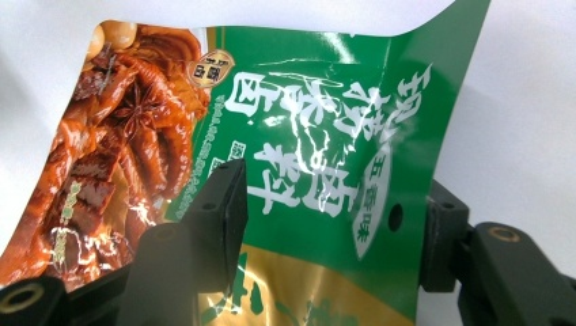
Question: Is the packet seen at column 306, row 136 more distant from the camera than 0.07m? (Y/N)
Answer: Y

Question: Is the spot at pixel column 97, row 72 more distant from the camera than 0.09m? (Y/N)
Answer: Y

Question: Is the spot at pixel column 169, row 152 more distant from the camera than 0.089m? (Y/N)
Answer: Y

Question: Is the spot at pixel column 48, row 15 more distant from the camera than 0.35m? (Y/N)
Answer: N

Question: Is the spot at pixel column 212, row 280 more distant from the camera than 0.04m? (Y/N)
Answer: Y

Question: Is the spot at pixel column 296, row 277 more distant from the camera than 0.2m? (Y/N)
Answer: N

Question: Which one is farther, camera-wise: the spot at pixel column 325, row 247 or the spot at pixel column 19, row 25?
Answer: The spot at pixel column 19, row 25

